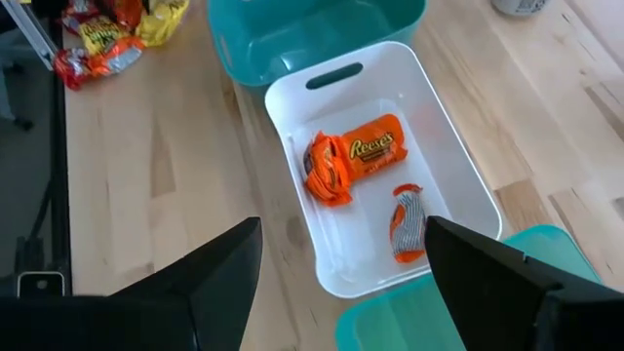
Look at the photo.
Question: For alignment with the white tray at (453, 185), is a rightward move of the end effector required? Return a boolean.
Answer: true

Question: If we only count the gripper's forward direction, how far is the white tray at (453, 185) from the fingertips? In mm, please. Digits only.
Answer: 162

